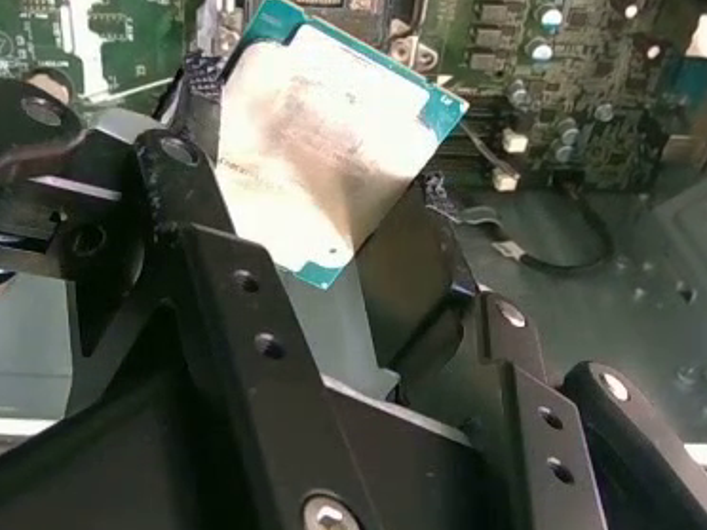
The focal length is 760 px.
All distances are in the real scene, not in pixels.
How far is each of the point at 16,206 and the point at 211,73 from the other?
0.05 m

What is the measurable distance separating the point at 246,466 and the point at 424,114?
9.1cm

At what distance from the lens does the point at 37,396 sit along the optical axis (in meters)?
0.23

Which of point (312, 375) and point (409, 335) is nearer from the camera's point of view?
point (312, 375)

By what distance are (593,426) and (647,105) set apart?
261mm

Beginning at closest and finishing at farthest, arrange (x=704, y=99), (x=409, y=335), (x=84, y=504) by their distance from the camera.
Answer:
(x=84, y=504)
(x=409, y=335)
(x=704, y=99)

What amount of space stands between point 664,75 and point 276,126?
24.7 centimetres

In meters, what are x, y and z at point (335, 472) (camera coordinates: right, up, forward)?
(-0.002, -0.018, 0.069)

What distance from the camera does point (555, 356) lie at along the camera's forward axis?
288 mm

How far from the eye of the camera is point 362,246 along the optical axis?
0.15 meters

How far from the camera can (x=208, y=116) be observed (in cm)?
12.7

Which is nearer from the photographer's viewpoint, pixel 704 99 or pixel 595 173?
pixel 704 99

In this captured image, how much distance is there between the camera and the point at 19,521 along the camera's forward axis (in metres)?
0.06

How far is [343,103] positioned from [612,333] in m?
0.20

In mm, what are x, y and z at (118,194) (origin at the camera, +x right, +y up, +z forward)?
(-34, 10, 104)

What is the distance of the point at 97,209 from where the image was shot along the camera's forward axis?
0.10 meters

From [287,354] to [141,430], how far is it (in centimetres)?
1.7

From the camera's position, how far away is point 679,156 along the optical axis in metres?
0.33

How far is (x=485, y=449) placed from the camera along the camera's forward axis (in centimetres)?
9.3

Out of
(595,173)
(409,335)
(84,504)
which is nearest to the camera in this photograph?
(84,504)

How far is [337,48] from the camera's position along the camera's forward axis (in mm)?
134

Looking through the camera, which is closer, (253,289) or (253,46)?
(253,289)

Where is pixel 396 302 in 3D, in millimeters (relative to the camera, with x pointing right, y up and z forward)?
(7, -7, 136)
